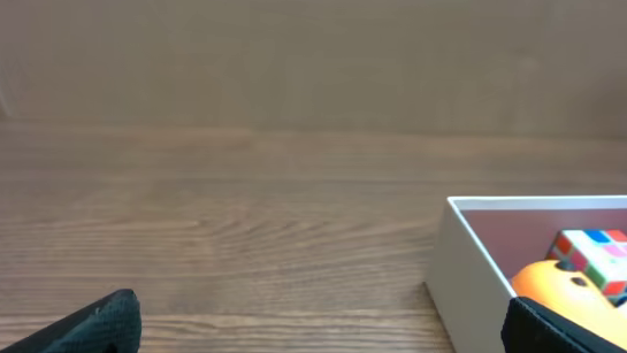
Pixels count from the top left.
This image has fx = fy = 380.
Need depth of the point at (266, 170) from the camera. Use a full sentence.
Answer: In camera coordinates, the point at (266, 170) has a depth of 0.491 m.
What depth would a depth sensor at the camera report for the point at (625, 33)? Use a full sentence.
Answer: Along the camera's viewing axis, the point at (625, 33) is 0.556 m out.
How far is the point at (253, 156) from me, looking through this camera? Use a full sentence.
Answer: The camera is separated from the point at (253, 156) by 0.521 m.
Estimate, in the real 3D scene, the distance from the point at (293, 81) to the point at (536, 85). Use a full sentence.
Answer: Taking depth into account, the point at (293, 81) and the point at (536, 85) are 0.394 m apart.
